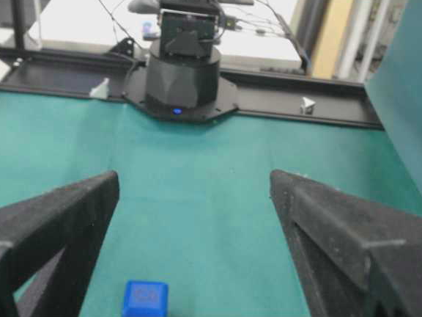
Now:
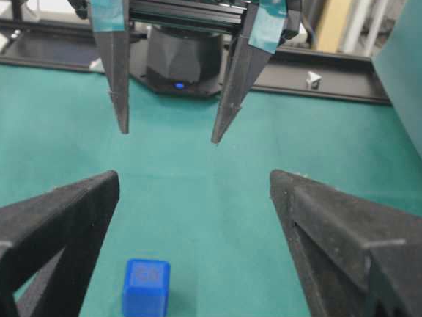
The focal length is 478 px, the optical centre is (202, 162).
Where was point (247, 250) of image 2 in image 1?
[245, 272]
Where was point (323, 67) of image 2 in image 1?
[317, 93]
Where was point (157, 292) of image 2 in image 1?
[155, 312]
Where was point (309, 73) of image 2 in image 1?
[303, 99]
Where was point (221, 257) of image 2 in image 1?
[219, 279]
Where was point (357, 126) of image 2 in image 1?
[351, 150]
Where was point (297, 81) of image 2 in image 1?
[291, 107]
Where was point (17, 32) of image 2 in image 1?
[20, 60]
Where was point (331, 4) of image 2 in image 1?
[325, 31]
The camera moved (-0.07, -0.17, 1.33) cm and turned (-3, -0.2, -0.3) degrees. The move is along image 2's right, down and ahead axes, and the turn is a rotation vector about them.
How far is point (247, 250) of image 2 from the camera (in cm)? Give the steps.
In image 1: (245, 272)
Lens distortion: small
Corrected for the turn = (245, 272) rotated by (3, 0.2, 0.3) degrees = (246, 246)
Parallax in y = 246 − 250 = -4 px, too small to triangulate
Estimated depth ≈ 50.9 cm
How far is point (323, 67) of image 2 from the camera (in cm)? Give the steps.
In image 1: (317, 93)
Lens distortion: small
Corrected for the turn = (317, 93) rotated by (3, 0.2, 0.3) degrees = (320, 68)
Parallax in x = 320 − 323 = -3 px, too small to triangulate
Estimated depth ≈ 85.4 cm
